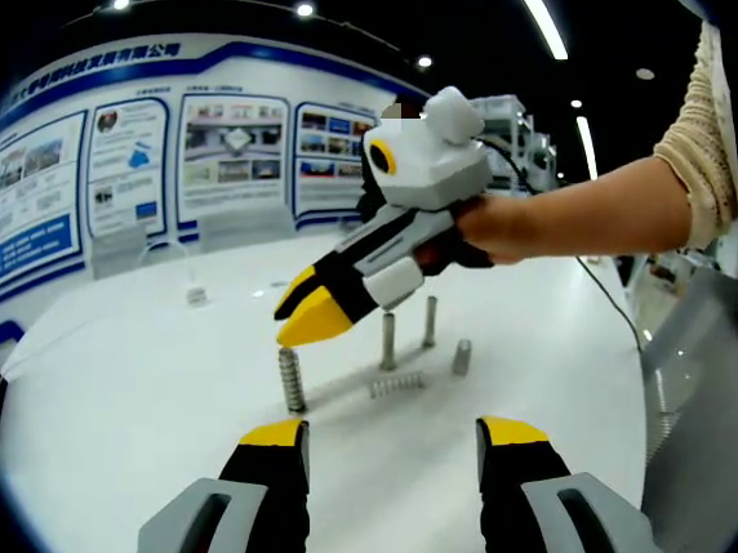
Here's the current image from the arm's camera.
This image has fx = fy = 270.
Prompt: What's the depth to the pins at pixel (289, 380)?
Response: about 18.4 cm

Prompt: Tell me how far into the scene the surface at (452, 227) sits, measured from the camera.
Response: about 15.7 cm

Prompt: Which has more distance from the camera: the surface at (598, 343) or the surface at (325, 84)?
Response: the surface at (325, 84)

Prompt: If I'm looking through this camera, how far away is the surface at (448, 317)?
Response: about 37.2 cm

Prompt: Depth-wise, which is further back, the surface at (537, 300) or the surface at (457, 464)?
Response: the surface at (537, 300)

